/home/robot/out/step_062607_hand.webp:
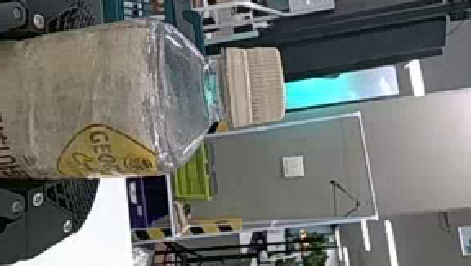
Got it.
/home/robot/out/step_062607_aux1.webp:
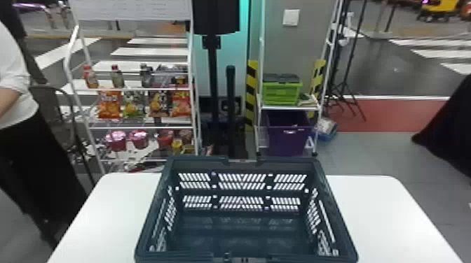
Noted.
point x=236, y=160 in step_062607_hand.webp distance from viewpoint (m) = 2.30
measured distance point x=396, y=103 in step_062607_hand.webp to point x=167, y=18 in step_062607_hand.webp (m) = 1.92
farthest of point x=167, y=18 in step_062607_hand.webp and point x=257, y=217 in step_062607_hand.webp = point x=257, y=217 in step_062607_hand.webp
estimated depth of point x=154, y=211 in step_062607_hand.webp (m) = 1.99
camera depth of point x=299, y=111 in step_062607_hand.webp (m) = 2.24
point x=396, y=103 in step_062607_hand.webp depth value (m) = 2.15
